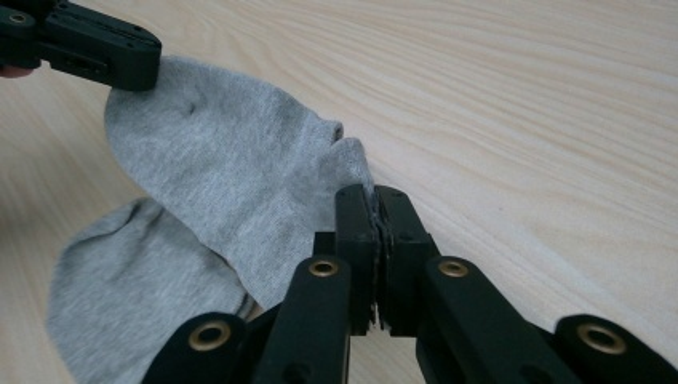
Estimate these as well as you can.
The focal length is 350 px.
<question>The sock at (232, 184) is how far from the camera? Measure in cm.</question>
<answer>16.2 centimetres</answer>
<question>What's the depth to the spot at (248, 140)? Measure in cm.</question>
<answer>16.2 centimetres</answer>
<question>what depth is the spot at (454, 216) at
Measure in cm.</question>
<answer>17.0 centimetres</answer>
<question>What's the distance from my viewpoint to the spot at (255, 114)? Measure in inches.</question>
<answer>6.3 inches</answer>
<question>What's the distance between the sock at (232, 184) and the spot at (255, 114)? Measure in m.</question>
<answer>0.034 metres</answer>
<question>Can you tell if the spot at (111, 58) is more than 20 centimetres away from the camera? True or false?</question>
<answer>False</answer>
